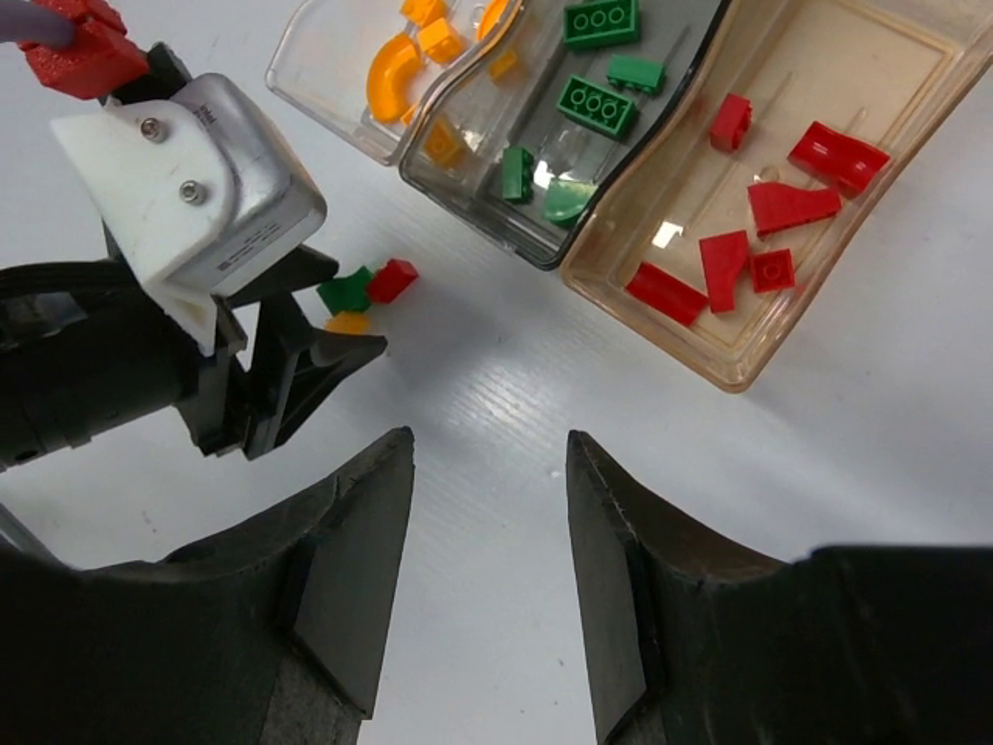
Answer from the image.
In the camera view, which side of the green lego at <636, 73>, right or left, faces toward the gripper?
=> left
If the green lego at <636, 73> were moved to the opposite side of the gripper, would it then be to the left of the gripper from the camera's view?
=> yes
